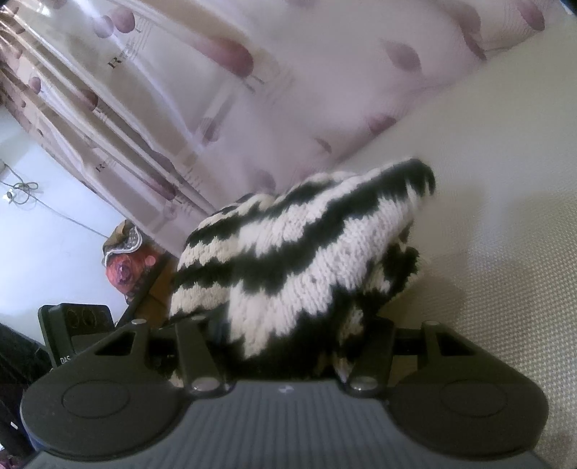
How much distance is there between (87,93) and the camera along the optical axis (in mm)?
599

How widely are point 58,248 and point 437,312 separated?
5.280 feet

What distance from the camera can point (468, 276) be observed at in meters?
0.17

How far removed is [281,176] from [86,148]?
35.44 inches

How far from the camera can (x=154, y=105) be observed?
62.3 centimetres

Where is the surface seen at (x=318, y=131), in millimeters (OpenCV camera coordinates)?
(80, -235, 566)

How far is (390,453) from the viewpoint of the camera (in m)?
0.03

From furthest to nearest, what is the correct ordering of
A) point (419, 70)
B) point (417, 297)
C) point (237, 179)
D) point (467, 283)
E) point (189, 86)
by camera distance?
point (237, 179) > point (189, 86) > point (419, 70) > point (417, 297) > point (467, 283)

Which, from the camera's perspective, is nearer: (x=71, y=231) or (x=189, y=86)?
(x=189, y=86)

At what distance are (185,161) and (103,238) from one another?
88.8 centimetres

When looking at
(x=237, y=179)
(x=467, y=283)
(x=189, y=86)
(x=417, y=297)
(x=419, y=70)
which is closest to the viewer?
(x=467, y=283)

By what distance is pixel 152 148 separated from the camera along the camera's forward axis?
68.7 cm

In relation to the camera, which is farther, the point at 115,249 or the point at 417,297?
the point at 115,249

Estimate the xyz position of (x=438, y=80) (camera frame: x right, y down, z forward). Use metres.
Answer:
(0.294, -0.293, 0.379)

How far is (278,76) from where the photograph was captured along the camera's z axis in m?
0.48

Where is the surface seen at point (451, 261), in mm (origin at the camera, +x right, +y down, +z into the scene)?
(143, 21, 194)

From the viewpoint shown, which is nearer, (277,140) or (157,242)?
(277,140)

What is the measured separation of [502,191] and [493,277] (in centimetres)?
8.6

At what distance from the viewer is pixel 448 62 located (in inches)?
13.42

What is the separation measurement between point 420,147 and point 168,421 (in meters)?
0.42

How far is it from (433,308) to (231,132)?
2.018 feet

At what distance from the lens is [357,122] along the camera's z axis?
20.33 inches

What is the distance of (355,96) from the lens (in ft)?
1.55
